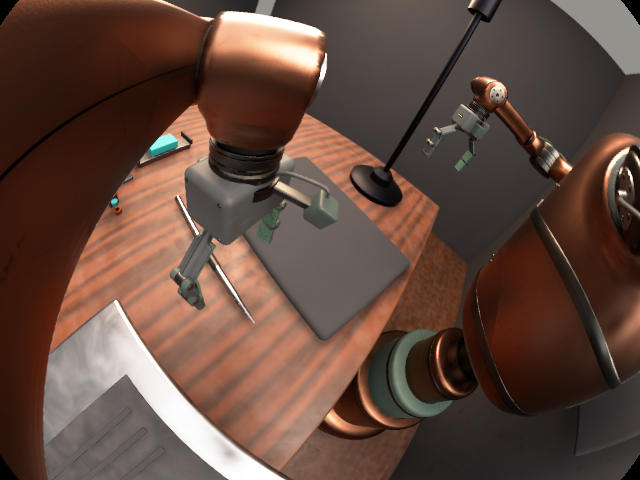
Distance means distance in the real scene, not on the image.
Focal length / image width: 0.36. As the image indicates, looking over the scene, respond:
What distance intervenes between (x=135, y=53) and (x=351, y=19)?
2445 millimetres

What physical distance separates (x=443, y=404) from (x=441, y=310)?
46.68 inches

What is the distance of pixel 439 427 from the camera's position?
2.654 feet

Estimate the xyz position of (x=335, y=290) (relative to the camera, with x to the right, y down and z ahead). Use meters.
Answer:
(0.031, 0.101, 0.457)

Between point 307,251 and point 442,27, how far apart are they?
2.070 m

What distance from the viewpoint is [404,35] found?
131.2cm

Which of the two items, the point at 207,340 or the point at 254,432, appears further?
the point at 207,340

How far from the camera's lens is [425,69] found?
1.405 m

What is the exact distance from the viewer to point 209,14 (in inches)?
59.97

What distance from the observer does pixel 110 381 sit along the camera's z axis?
0.502 ft

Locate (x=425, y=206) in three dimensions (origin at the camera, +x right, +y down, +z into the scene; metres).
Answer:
(0.424, -0.135, 0.862)

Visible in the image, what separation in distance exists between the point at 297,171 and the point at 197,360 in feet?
1.804

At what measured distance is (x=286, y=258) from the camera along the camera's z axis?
1.525 ft

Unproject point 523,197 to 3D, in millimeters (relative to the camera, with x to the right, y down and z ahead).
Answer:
(1737, -363, 1422)

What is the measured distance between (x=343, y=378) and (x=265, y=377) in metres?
0.141

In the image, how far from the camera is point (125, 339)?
19.2 centimetres

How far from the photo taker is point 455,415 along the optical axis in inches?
31.19

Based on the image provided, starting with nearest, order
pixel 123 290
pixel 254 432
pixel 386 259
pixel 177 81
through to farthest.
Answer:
pixel 177 81, pixel 254 432, pixel 123 290, pixel 386 259

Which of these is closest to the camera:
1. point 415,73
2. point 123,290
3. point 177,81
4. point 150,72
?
point 150,72

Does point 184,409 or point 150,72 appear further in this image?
point 184,409

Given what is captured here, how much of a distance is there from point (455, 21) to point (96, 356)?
7.969 feet

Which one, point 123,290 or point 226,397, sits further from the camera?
point 123,290

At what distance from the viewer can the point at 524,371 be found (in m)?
0.200
